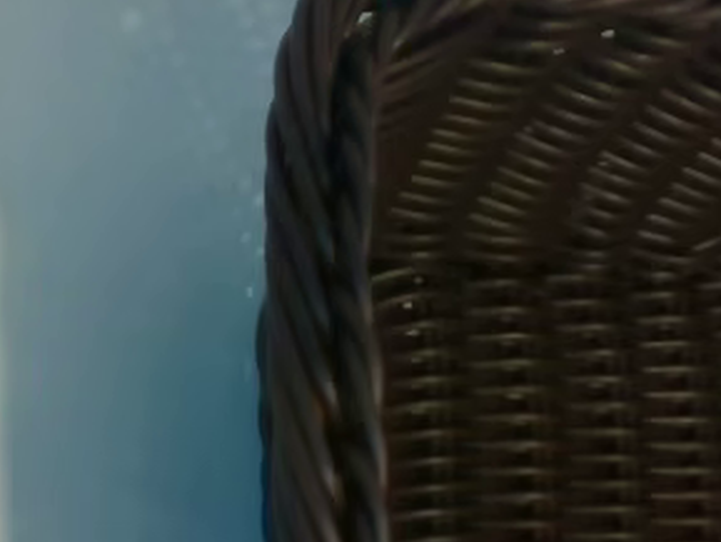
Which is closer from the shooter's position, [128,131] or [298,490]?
[298,490]

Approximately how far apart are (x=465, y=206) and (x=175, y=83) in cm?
7.7

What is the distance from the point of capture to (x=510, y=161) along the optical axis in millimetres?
281

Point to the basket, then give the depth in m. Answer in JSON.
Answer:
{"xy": [315, 410], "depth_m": 0.212}

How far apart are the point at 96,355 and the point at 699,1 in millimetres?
148

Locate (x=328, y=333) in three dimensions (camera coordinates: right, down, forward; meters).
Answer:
(-0.005, 0.010, 0.213)

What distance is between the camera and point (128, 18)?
1.020ft

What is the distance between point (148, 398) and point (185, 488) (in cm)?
2.3

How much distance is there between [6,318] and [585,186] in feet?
0.44

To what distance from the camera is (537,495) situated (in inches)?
12.12

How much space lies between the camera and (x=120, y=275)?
0.979 feet

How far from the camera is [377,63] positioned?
222 mm

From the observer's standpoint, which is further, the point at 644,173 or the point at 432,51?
the point at 644,173

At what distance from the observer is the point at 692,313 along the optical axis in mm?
328

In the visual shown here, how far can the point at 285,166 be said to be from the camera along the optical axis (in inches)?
8.65

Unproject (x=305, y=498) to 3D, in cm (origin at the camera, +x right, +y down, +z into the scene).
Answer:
(-0.9, 3.7, 21.0)

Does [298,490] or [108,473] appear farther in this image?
[108,473]

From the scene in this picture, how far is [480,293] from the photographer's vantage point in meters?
0.31
